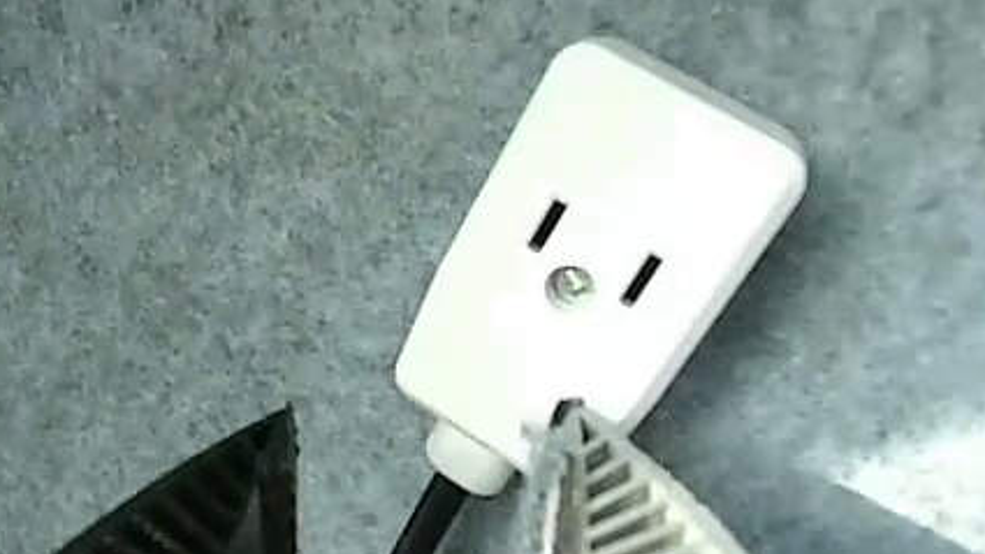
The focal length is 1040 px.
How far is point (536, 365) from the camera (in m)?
0.108
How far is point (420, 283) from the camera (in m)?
0.128
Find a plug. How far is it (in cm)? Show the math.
Location: (636, 195)
Opposite edges: (473, 492), (702, 83)
Span in pixels = √((702 - 473)² + (492 - 83)²) = 469 px
True span ≈ 5.0 cm
Distance from the camera = focal length × true span / span in pixels = 1040 × 5.0 / 469 = 11.1 cm
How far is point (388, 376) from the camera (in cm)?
13.1
